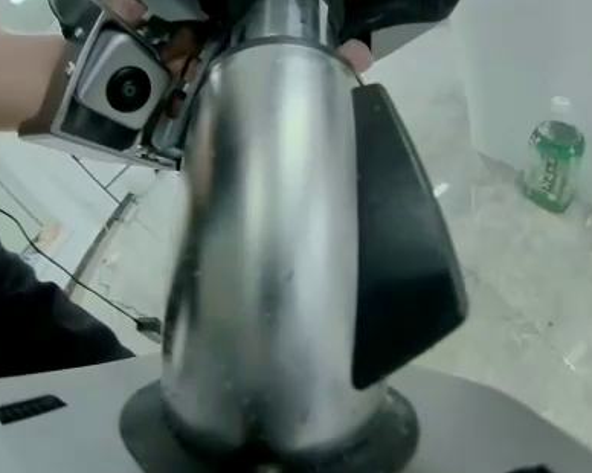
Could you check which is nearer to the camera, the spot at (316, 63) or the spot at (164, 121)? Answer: the spot at (316, 63)
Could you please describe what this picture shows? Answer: A large, shiny cylindrical object with a black part on its side stands in the foreground, with a camera-like device at the upper left and a green bottle on the floor in the background.
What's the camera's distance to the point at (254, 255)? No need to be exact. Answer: about 50 mm
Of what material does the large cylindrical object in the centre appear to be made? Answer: It appears to be made of polished metal.
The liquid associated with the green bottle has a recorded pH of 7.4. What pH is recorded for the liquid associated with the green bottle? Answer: pH 7.4
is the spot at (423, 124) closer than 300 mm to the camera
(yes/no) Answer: no
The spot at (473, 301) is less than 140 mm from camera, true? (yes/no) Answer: no
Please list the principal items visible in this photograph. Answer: Metallic cylindrical object with black part, camera, bottle, cable
